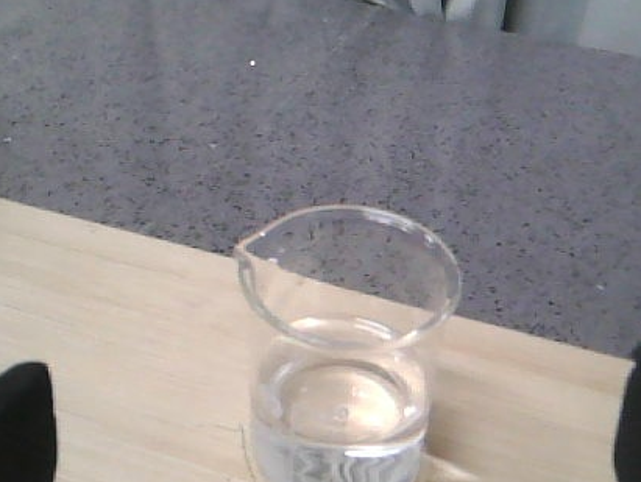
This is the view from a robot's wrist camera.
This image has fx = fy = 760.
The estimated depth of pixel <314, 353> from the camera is 189 mm.
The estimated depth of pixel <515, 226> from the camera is 322 mm.
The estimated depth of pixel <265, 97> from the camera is 412 mm.
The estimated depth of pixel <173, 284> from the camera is 252 mm.
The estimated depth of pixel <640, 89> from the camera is 447 mm.
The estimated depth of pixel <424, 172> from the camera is 356 mm.
